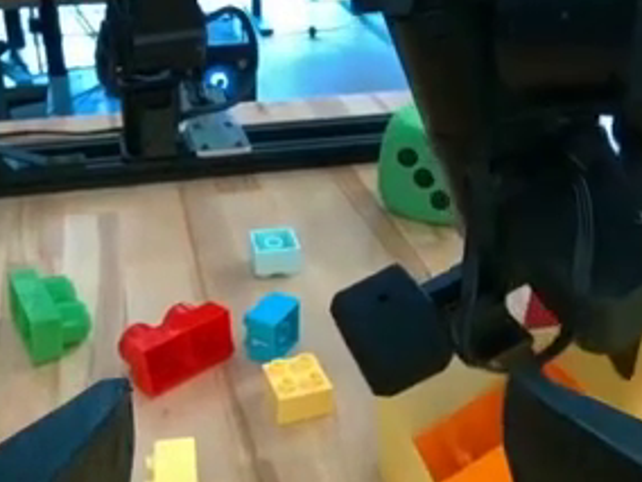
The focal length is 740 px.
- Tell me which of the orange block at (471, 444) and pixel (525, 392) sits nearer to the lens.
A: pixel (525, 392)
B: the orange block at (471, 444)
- A
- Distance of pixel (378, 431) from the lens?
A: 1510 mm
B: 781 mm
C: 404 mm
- C
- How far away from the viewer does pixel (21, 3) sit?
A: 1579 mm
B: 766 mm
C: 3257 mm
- A
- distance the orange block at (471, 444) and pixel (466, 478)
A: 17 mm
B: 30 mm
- A
